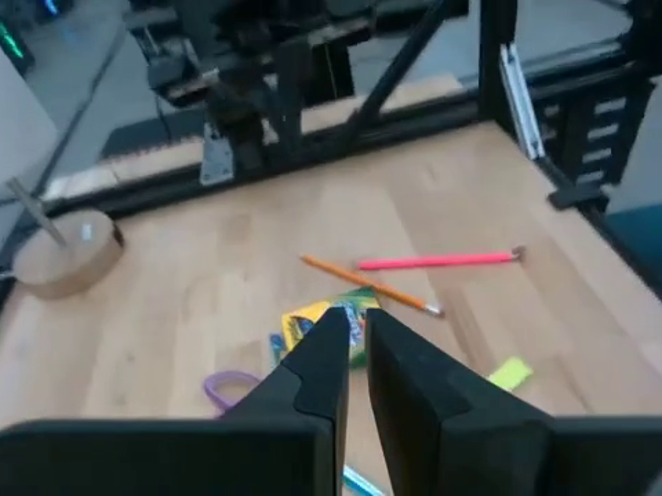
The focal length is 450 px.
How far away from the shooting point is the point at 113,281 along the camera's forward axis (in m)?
0.57

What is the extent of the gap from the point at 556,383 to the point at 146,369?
0.39m

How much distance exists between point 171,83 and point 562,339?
395mm

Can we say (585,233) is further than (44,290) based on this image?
No

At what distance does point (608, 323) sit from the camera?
0.40m

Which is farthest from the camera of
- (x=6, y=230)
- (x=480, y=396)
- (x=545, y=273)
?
(x=6, y=230)

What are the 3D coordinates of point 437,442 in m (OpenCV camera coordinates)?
(0.014, 0.026, 0.060)

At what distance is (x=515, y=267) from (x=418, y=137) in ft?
0.92

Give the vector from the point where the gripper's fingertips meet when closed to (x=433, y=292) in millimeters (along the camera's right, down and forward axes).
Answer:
(99, 26, 353)

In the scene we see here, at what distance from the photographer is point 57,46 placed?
15.351 feet

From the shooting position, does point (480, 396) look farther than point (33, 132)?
No

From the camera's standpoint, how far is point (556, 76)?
2.242 ft

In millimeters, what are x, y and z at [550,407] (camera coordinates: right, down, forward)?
(176, 128, 360)

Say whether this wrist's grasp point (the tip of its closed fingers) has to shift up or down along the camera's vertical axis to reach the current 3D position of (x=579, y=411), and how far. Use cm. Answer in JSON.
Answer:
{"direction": "down", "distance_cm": 10.9}

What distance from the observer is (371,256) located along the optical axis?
51.4 cm

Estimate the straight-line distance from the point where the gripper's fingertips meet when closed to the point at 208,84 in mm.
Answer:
331

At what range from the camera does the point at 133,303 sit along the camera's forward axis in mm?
533

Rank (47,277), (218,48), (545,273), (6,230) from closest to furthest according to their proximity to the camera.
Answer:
(218,48) → (545,273) → (47,277) → (6,230)

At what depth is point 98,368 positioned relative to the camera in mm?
472

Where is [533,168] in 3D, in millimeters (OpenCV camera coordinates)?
(255, -100, 572)

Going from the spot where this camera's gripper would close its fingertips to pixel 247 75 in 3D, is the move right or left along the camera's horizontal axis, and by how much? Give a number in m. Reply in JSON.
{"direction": "left", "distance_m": 0.070}

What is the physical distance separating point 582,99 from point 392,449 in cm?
72.7

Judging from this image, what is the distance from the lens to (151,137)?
108.95 inches

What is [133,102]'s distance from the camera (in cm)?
320.5

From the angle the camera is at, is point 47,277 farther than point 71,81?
No

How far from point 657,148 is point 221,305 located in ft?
6.75

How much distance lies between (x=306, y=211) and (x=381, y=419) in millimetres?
515
